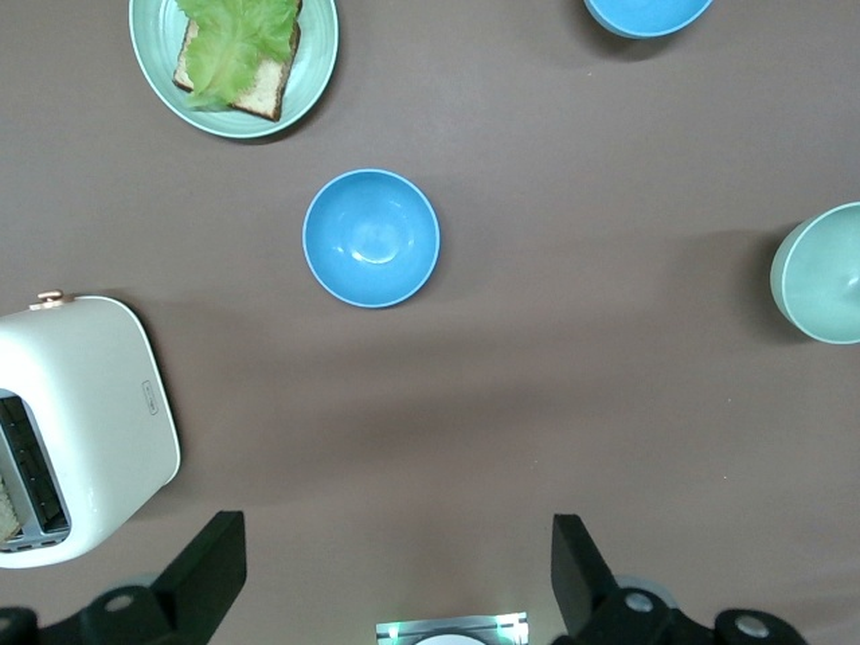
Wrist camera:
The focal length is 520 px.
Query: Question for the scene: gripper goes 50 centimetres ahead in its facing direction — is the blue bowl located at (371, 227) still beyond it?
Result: no
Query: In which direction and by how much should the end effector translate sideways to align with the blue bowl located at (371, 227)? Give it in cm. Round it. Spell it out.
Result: left: six centimetres
